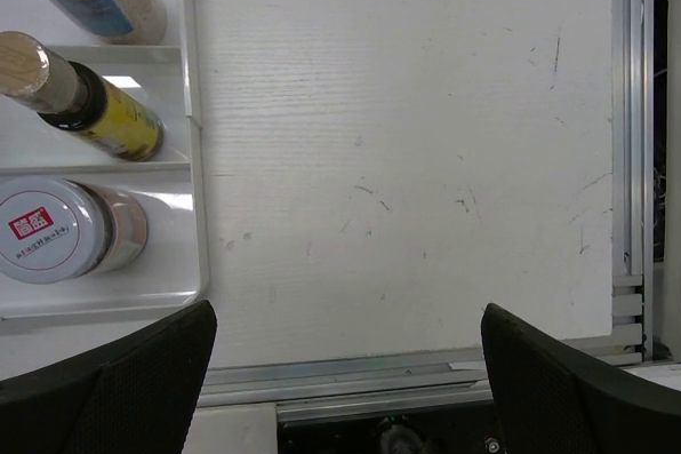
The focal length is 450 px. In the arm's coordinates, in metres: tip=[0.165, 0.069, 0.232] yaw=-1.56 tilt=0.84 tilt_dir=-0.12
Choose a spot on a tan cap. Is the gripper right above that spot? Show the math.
Tan cap: at (39, 79)
Going straight down, the gripper lands at: (321, 267)
Gap right in the image ≈ -0.126 m
Gap up in the image ≈ 0.092 m
Image right, in the arm's axes = (cos(yaw), sin(yaw)) = (cos(-1.56), sin(-1.56)) = (0.011, -1.000)
Image up, in the arm's axes = (-sin(yaw), cos(yaw)) = (1.000, 0.011)
Move = gap right × image right + gap up × image up = -0.126 × (0.011, -1.000) + 0.092 × (1.000, 0.011) = (0.091, 0.127) m
Goal = tip + move = (0.165, 0.069) + (0.091, 0.127) = (0.256, 0.196) m
Length of the move = √(0.091² + 0.127²) = 0.156 m
Lined up (within 0.02 m)? 0.156 ≥ 0.02, so no
